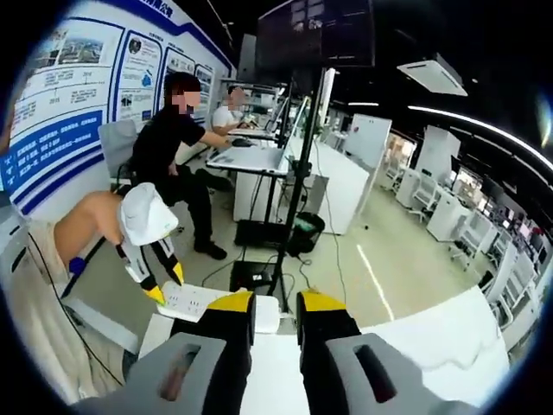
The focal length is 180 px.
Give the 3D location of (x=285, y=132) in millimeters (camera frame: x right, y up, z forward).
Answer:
(62, 489, 1073)

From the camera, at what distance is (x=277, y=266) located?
40.43 inches

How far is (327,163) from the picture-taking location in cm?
160.6

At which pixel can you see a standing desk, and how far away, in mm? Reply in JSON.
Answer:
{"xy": [246, 157], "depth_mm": 666}

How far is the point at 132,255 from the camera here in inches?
8.00

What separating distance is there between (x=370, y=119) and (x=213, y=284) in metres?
2.441

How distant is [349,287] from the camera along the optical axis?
4.237 feet

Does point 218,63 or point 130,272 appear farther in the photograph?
point 218,63

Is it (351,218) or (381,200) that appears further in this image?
(381,200)

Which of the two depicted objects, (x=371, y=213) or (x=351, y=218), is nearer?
(x=351, y=218)

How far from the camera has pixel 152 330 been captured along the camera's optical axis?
0.682 feet

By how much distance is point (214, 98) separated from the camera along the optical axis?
357.7 cm

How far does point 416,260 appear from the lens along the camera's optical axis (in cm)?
171.3

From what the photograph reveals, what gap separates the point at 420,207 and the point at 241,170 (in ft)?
12.730

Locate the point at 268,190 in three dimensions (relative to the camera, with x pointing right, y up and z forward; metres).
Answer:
(-0.067, 0.178, 1.640)

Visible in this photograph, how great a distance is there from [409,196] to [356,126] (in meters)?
2.050

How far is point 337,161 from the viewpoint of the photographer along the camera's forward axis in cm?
170.1

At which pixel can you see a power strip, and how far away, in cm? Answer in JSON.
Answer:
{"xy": [194, 302], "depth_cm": 27.7}

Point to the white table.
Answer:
[432,333]

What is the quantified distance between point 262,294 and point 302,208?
40.24 inches
